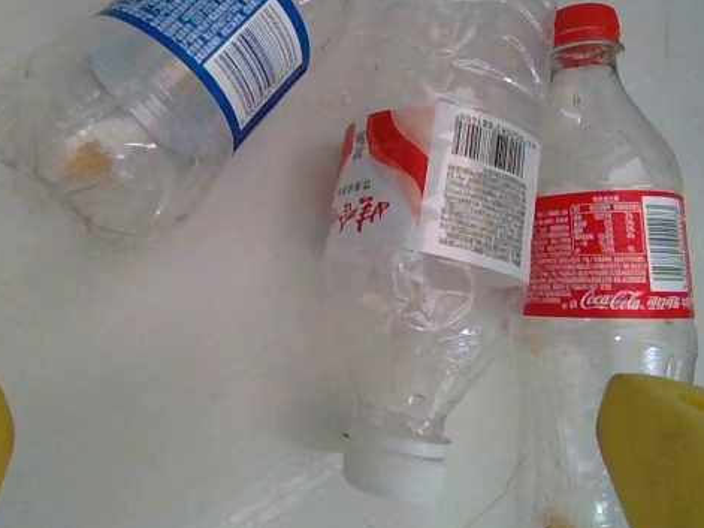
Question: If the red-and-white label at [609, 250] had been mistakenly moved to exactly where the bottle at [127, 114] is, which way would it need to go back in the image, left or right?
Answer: Right

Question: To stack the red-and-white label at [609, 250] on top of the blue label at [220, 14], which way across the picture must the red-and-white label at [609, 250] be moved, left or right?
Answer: Left

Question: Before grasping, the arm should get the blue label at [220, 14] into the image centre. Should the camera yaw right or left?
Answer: Left

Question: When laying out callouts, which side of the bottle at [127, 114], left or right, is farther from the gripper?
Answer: Left

